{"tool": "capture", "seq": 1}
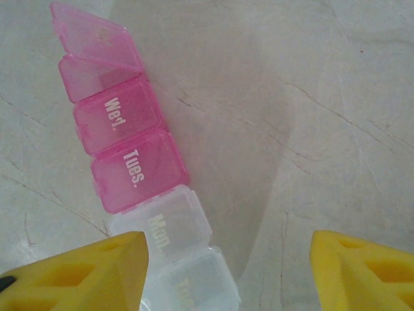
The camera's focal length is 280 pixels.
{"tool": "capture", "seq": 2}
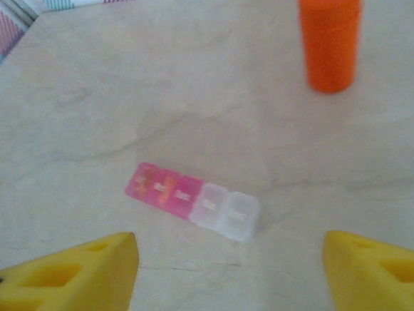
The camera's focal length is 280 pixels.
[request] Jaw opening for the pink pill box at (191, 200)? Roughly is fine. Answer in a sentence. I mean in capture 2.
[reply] The pink pill box at (191, 200) is roughly 40 mm across.
